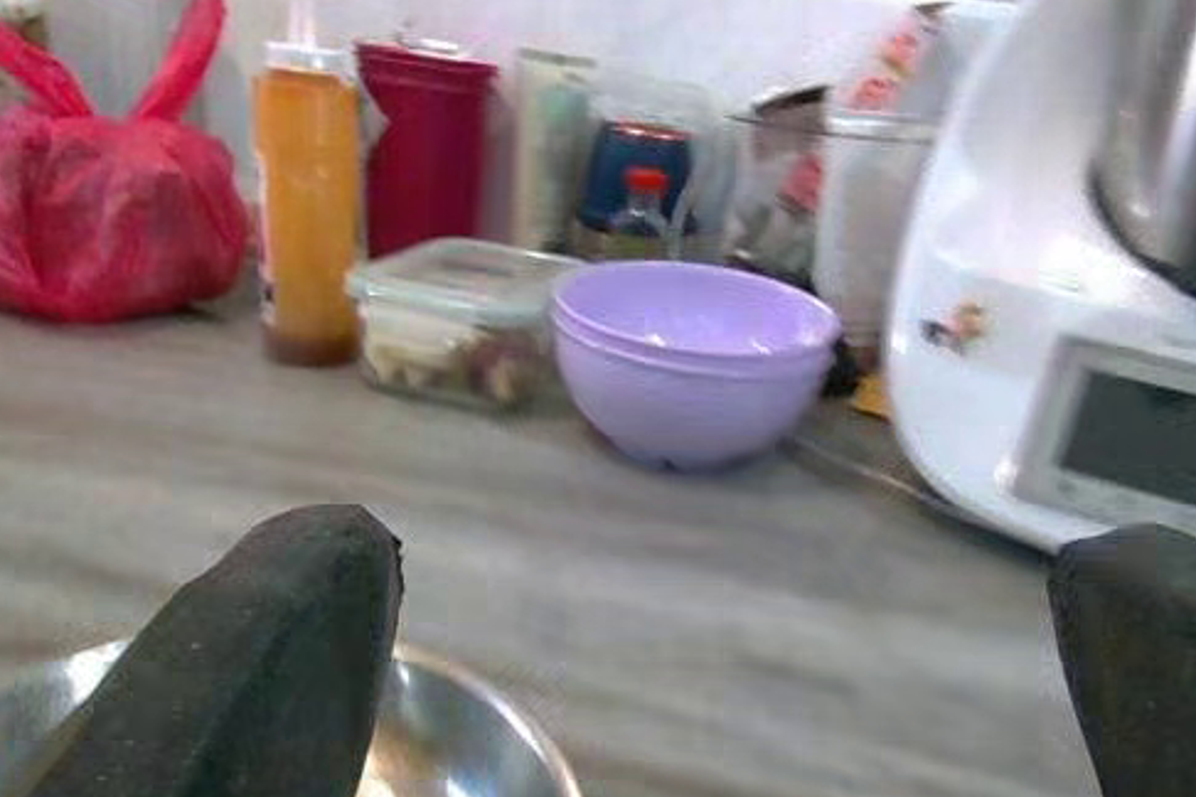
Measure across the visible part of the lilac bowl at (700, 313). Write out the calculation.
Real size: about 14.0 cm
Edges: (554, 297), (838, 328)
Size in the image = sqrt((838 - 554)^2 + (328 - 297)^2) = 286 px
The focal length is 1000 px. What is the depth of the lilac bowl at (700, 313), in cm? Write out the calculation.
Distance from the camera = focal length * real size / size in the image = 1000 * 14.0 / 286 = 49.0 cm
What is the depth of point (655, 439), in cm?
47.4
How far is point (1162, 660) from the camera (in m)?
0.080
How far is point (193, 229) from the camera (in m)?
0.592
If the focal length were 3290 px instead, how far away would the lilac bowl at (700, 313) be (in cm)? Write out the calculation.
Distance from the camera = focal length * real size / size in the image = 3290 * 14.0 / 286 = 161.0 cm
